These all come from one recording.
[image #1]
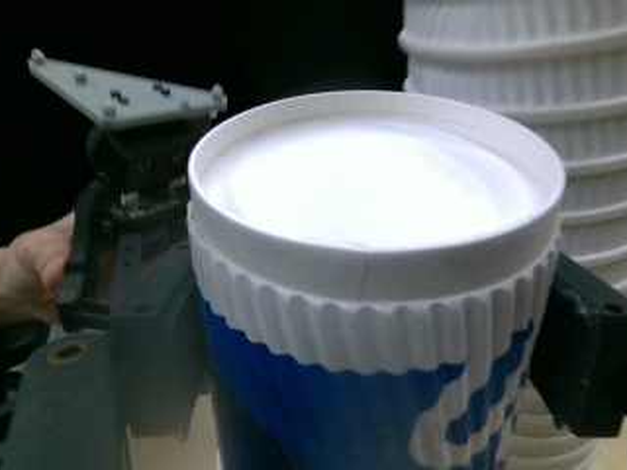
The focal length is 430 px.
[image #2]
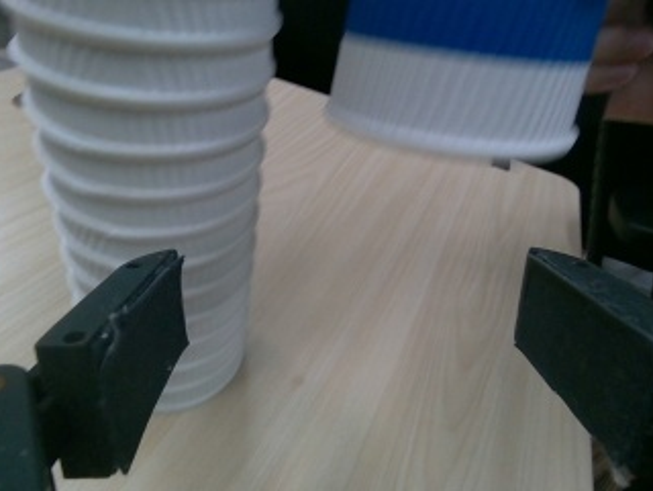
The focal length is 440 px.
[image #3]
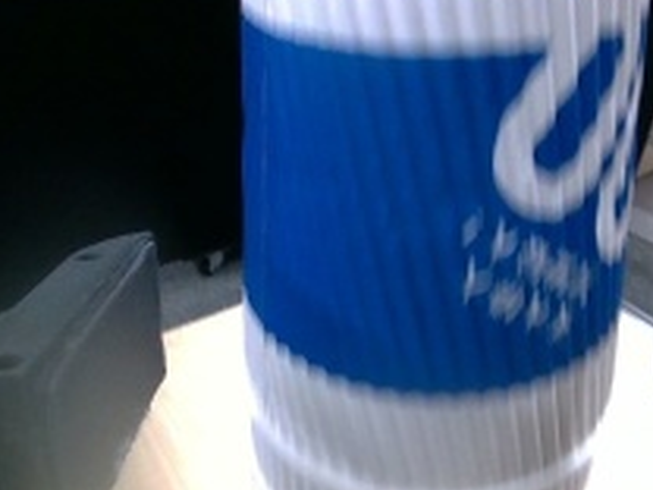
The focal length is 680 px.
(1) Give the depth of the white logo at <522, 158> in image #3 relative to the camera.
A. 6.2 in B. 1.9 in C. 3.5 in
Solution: C
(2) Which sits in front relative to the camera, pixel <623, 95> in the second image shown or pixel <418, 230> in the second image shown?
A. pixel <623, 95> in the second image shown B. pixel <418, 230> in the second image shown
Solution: A
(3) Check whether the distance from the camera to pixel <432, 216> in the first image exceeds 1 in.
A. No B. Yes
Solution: B
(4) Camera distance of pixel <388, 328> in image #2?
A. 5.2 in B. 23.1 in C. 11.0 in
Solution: C
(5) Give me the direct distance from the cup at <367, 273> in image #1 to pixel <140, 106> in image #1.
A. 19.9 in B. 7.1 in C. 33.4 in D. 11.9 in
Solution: B
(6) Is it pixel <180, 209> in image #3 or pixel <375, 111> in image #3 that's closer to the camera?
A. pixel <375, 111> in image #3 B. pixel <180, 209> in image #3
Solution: A
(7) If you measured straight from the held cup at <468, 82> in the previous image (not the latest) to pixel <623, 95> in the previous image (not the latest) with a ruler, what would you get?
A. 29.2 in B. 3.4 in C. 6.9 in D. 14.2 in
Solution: C
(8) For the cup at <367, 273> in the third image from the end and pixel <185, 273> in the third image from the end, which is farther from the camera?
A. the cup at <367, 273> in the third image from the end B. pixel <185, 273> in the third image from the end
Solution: B
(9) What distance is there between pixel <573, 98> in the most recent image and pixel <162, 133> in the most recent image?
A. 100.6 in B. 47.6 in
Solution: B
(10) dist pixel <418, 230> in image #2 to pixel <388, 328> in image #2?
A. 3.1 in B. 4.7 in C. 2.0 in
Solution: B
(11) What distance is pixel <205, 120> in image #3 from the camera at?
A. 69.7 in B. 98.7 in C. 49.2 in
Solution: C
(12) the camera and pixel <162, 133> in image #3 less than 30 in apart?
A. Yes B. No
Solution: B
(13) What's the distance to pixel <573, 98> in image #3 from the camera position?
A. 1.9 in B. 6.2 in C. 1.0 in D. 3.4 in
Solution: D
